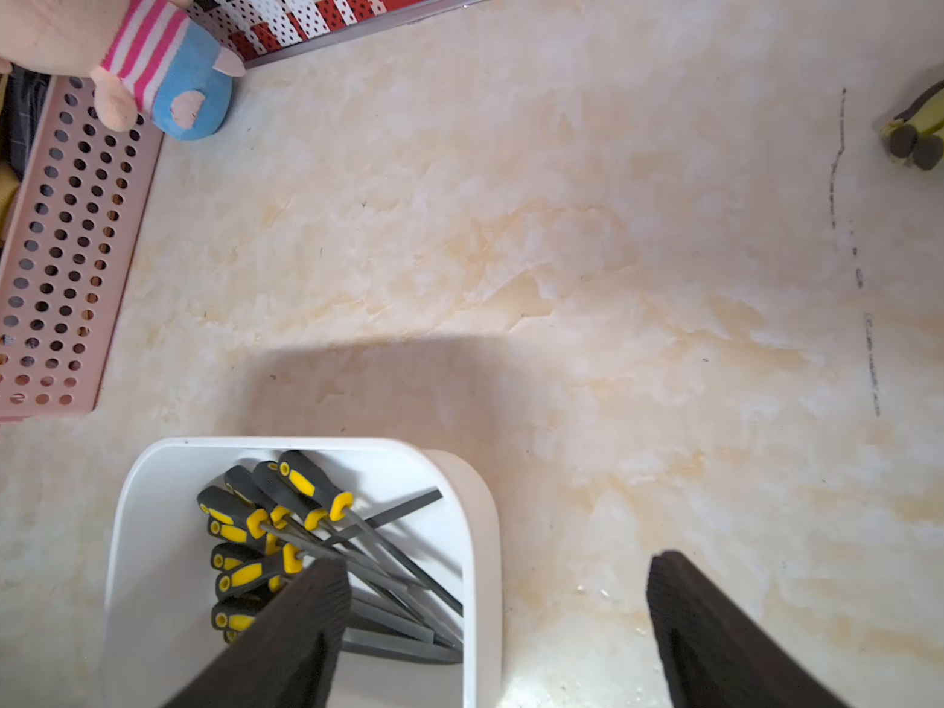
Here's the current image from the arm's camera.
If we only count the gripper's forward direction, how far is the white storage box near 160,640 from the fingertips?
8.5 cm
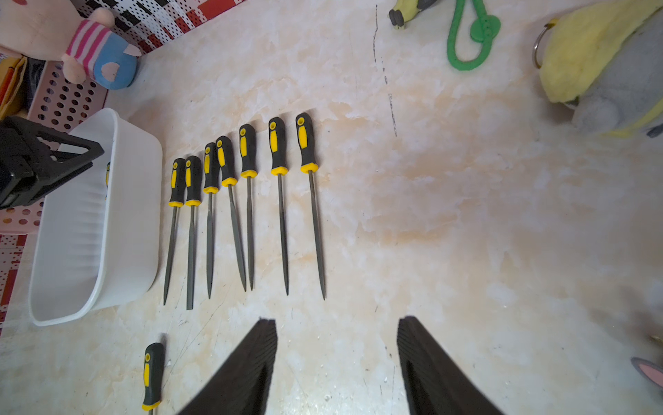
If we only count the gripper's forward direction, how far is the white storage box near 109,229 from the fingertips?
15.2 cm
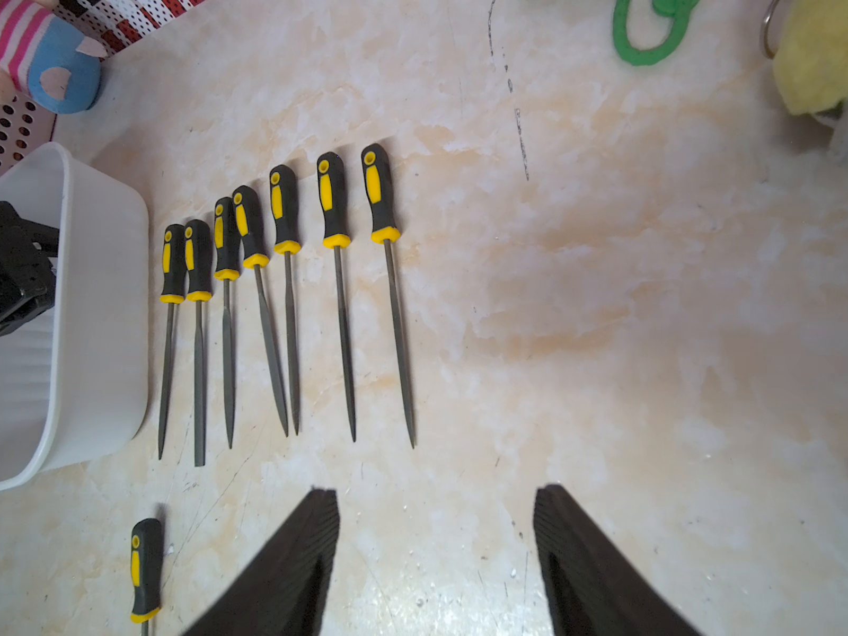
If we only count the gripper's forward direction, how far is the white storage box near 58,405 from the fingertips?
11.8 cm
